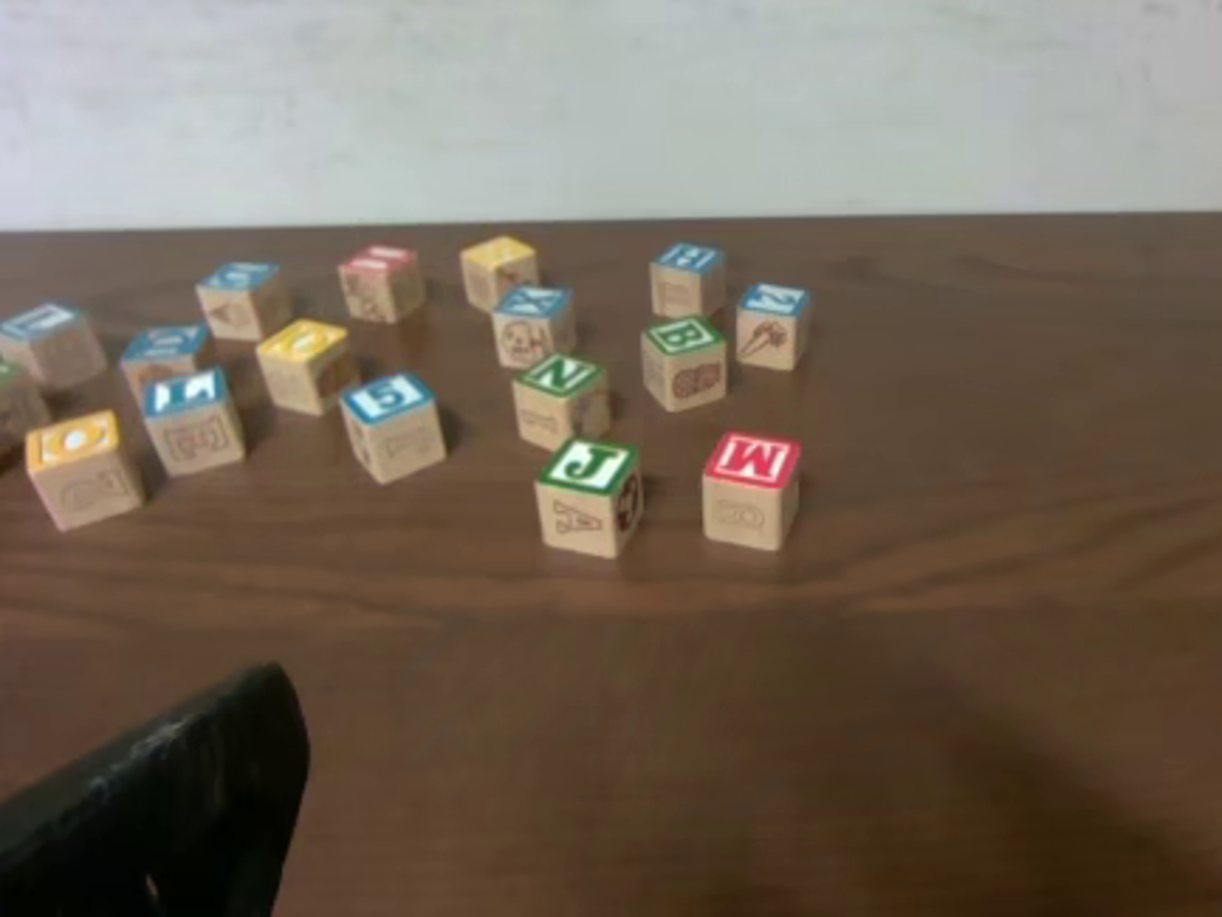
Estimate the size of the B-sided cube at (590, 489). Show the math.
Actual span ≈ 4.1 cm
Edges: (580, 552), (598, 444)
Span in pixels = √((598 - 580)² + (552 - 444)²) = 109 px
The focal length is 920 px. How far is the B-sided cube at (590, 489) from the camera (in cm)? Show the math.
Depth = focal length · actual span / span in pixels = 920 · 4.1 / 109 = 34.6 cm
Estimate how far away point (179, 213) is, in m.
0.590
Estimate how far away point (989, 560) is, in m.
0.339
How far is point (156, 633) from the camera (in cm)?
30.9
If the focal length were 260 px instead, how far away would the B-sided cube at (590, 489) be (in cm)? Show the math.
Depth = focal length · actual span / span in pixels = 260 · 4.1 / 109 = 9.8 cm
